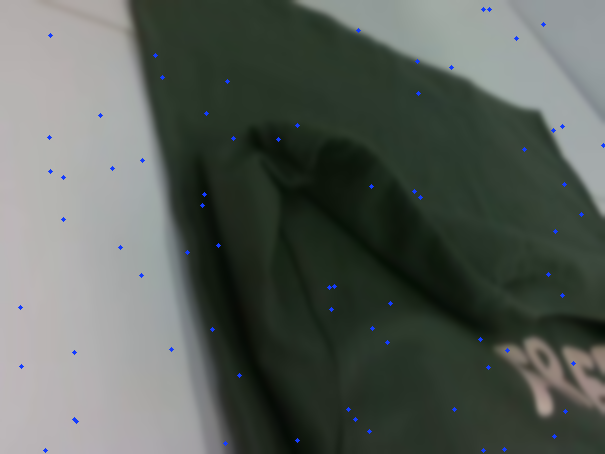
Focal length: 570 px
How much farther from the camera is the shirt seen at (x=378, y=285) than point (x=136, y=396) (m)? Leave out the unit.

0.103

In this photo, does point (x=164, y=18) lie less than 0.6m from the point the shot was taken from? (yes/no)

Yes.

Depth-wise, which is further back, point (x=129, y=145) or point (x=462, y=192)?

point (x=462, y=192)

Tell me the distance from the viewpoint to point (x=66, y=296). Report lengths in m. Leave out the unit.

0.194

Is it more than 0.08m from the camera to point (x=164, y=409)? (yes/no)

Yes.

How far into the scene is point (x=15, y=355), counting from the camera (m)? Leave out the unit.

0.173

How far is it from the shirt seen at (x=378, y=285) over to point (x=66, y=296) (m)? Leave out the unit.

0.152

